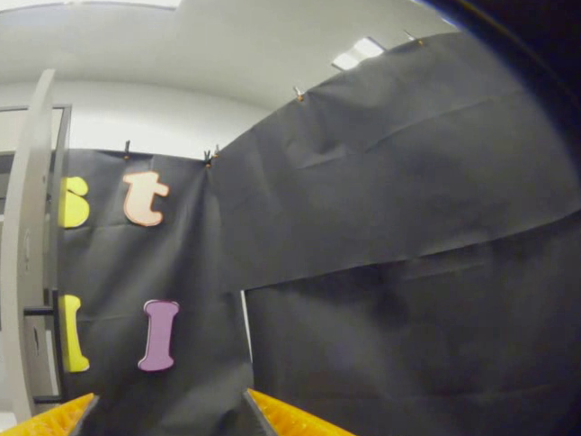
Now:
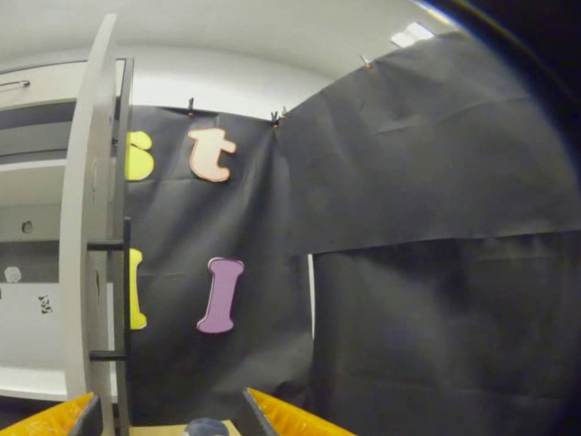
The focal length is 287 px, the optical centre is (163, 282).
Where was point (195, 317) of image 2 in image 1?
[135, 357]
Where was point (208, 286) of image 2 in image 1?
[145, 328]
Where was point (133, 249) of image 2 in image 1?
[70, 296]
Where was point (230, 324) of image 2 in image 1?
[170, 361]
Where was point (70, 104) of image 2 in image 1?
[9, 156]
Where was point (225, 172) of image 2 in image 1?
[158, 216]
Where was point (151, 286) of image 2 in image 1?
[91, 330]
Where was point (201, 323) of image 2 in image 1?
[142, 363]
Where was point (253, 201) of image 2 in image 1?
[185, 242]
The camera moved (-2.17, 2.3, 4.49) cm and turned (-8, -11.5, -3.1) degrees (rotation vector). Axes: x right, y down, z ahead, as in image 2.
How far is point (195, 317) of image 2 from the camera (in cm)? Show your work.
Match in image 1: (135, 357)
Lens distortion: too large to triangulate
Depth by eye ≈ 105.9 cm
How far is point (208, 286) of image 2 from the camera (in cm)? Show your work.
Match in image 1: (145, 328)
Lens distortion: too large to triangulate
Depth by eye ≈ 105.6 cm
